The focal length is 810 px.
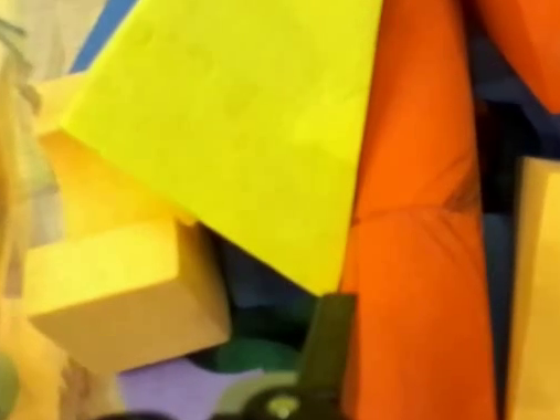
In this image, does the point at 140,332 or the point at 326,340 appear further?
the point at 140,332

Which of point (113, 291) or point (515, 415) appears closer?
point (515, 415)

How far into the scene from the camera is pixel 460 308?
183mm

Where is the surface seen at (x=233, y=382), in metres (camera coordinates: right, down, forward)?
(-0.012, 0.046, 0.222)

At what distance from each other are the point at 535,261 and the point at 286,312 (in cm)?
8.8

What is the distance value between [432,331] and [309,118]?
0.057 meters

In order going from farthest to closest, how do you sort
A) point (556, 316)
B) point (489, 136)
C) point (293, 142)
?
1. point (489, 136)
2. point (293, 142)
3. point (556, 316)

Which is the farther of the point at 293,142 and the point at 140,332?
the point at 140,332

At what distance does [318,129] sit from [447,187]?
0.112 ft

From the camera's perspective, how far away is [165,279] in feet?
0.640

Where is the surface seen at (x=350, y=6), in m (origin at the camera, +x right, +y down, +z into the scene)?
(0.017, -0.047, 0.190)

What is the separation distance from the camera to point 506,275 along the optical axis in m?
0.202

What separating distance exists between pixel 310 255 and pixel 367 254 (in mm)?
14

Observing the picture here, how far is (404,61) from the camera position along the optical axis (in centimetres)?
20.1

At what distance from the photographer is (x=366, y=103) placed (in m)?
0.194

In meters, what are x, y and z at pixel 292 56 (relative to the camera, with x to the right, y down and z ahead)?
(0.003, -0.035, 0.188)

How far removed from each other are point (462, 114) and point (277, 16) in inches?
2.10

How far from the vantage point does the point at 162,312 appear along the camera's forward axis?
0.675 feet

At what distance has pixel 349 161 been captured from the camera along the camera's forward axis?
0.195 m

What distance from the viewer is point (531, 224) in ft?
0.575

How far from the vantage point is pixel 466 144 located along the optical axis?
7.95 inches

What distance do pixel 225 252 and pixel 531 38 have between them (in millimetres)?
99

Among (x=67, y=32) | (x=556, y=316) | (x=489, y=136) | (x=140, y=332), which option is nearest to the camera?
(x=556, y=316)
